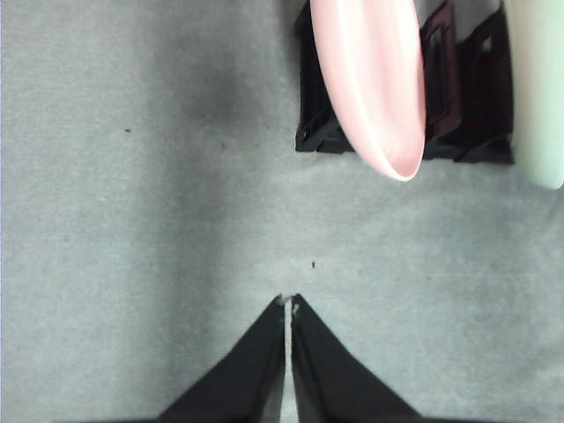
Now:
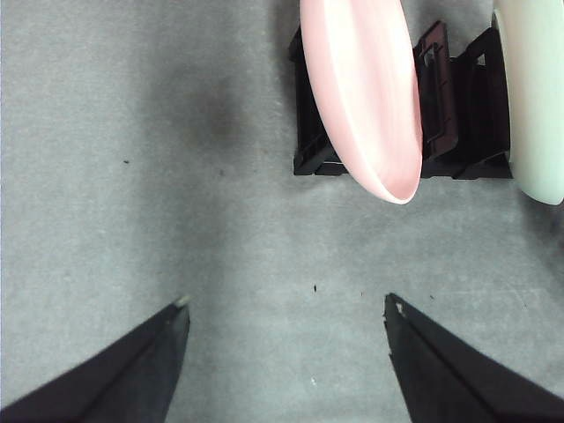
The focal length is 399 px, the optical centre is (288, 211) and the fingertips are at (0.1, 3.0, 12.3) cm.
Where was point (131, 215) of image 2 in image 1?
[132, 184]
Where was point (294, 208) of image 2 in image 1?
[295, 184]
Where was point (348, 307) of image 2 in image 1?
[345, 284]
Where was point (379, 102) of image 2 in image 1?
[384, 80]
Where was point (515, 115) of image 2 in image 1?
[517, 99]
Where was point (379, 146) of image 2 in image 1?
[383, 124]
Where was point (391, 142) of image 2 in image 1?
[395, 120]
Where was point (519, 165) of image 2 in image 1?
[520, 150]
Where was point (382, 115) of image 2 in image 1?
[386, 93]
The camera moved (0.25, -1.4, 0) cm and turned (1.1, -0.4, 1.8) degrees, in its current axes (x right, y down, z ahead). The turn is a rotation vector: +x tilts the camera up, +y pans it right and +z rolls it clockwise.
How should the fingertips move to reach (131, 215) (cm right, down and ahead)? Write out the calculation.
Same point in image 1: (132, 184)
Lens distortion: small
Corrected for the turn = (132, 184) rotated by (-1.1, 0.4, -1.8) degrees = (135, 197)
Parallax in y = 197 - 215 = -18 px
Pixels from centre = 197 - 211 = -14 px
Depth = (focal length * move down - pixels from centre * move ahead) / parallax = (399 * (-1.4) - (-14) * 0) / (-18) = (-558.6 - 0) / (-18) = -558.6 / (-18) = 31.0 cm
Right of the camera = (x - centre x) * depth / focal length = (131 - 288) * 31.0 / 399 = -12.2 cm
Down from the camera = (y - centre y) * depth / focal length = (215 - 211) * 31.0 / 399 = 0.3 cm
From the fingertips = (right, down, depth) - fingertips = (-12.2, 0.3, 31.0) - (0.1, 3.0, 12.3) = (-12.3, -2.7, 18.7) cm
If I closed now, would that point be between the fingertips? no
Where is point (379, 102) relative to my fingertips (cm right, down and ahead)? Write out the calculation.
Same point in image 1: (384, 80)
Lens distortion: small
Corrected for the turn = (384, 80) rotated by (-1.1, 0.4, -1.8) degrees = (382, 85)
Parallax in y = 85 - 102 = -17 px
Pixels from centre = 85 - 211 = -126 px
Depth = (focal length * move down - pixels from centre * move ahead) / parallax = (399 * (-1.4) - (-126) * 0) / (-17) = (-558.6 - 0) / (-17) = -558.6 / (-17) = 32.9 cm
Right of the camera = (x - centre x) * depth / focal length = (379 - 288) * 32.9 / 399 = 7.5 cm
Down from the camera = (y - centre y) * depth / focal length = (102 - 211) * 32.9 / 399 = -9.0 cm
From the fingertips = (right, down, depth) - fingertips = (7.5, -9.0, 32.9) - (0.1, 3.0, 12.3) = (7.4, -12.0, 20.6) cm
If I closed now, would that point be between the fingertips? no
